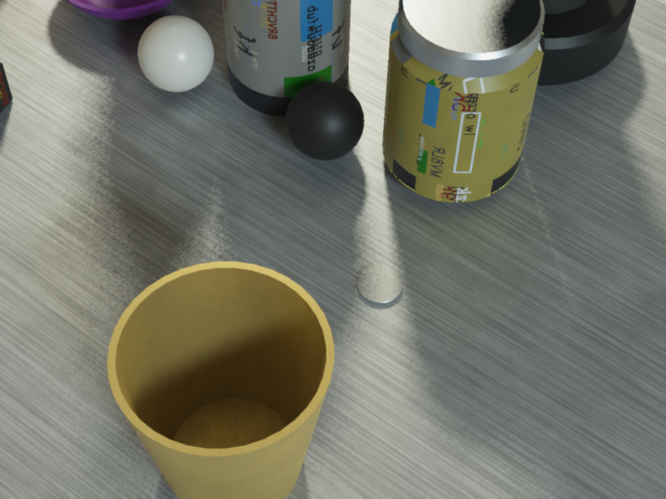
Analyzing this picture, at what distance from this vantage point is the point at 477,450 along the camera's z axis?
0.527 metres

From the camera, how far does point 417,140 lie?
57.3 cm

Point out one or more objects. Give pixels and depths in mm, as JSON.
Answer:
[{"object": "jar", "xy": [460, 94], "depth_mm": 537}, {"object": "cup", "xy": [223, 378], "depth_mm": 525}]

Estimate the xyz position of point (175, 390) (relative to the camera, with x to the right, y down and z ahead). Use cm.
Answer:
(-6.7, 6.0, 51.2)

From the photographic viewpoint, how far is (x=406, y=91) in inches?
21.84

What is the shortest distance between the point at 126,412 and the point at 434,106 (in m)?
0.205

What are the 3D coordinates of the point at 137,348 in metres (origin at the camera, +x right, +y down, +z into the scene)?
(-0.076, 0.039, 0.474)

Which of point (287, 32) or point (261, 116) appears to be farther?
point (261, 116)

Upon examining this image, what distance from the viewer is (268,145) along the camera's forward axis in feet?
2.059

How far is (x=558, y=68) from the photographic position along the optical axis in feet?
2.100

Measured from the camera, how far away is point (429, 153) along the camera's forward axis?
575mm

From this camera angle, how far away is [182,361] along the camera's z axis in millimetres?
506

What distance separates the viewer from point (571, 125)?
0.638 m

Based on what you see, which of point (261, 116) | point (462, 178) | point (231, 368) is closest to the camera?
point (231, 368)

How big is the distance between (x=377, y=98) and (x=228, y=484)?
26.2 cm

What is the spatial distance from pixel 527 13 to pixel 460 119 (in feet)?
0.181

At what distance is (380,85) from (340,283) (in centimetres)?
13.2
